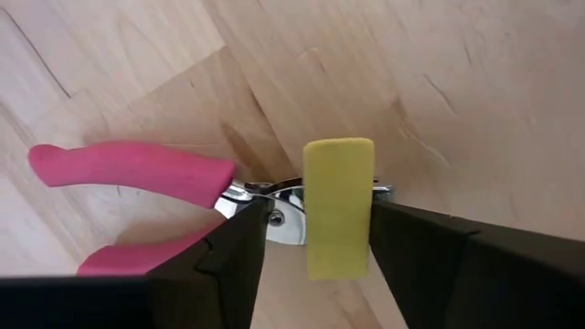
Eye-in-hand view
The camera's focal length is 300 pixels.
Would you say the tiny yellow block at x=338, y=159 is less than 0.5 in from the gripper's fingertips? Nope
